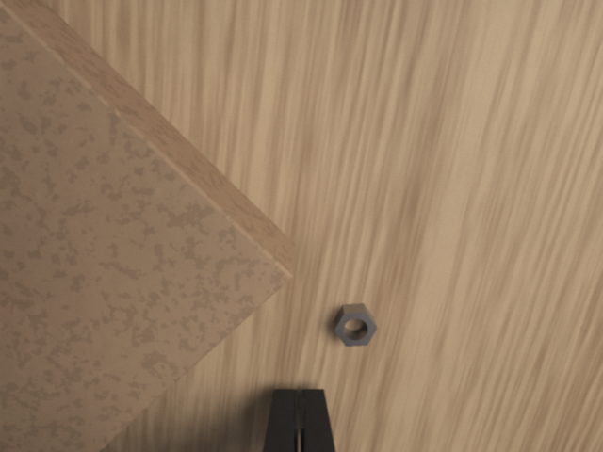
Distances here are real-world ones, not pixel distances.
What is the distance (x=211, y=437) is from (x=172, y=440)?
0.015 meters

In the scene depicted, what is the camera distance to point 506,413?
16.1cm

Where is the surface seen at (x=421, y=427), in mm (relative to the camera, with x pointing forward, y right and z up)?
(162, 47, -78)

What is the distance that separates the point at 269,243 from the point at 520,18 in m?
0.097

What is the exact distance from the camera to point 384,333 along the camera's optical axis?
15.1cm

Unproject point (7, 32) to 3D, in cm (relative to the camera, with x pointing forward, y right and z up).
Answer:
(9.6, -6.8, 4.4)

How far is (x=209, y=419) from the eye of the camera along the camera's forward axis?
0.530 ft

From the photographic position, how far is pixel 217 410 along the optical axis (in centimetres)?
16.0

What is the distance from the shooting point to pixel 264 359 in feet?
0.505

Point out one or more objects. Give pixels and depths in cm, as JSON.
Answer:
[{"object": "nut", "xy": [354, 334], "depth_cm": 14.7}]

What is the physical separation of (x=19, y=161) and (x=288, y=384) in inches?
4.46

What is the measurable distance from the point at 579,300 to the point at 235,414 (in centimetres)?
13.3

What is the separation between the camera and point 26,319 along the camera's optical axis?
117 mm

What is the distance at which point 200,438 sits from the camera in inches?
6.46

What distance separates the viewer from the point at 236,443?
0.165 m
